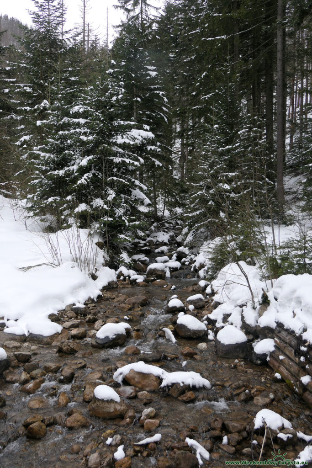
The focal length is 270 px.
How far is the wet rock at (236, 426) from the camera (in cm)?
297.1
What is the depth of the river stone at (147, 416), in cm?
314.8
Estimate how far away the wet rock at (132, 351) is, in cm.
456.2
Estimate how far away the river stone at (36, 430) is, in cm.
288.5
